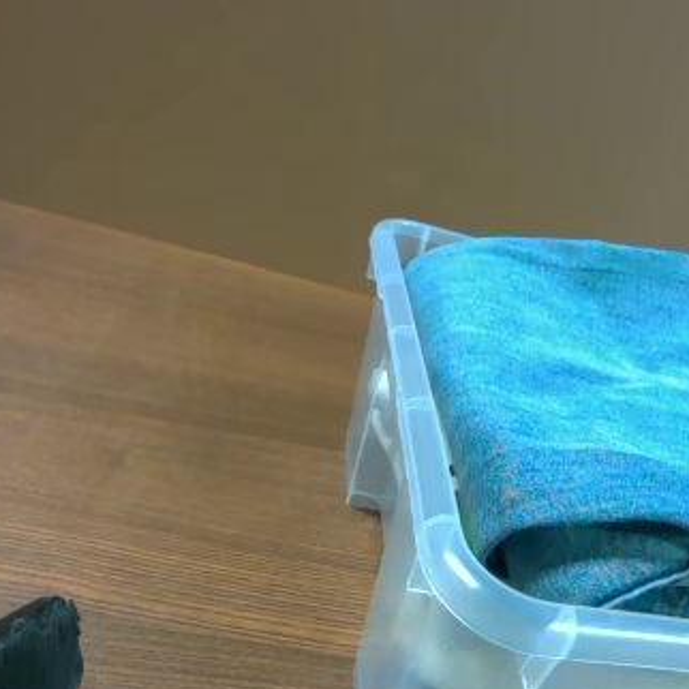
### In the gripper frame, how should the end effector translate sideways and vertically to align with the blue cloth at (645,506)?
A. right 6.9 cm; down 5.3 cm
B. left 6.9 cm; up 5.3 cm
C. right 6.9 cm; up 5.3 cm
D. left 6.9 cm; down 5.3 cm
A

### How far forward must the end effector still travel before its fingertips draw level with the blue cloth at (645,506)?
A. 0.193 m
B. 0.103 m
B

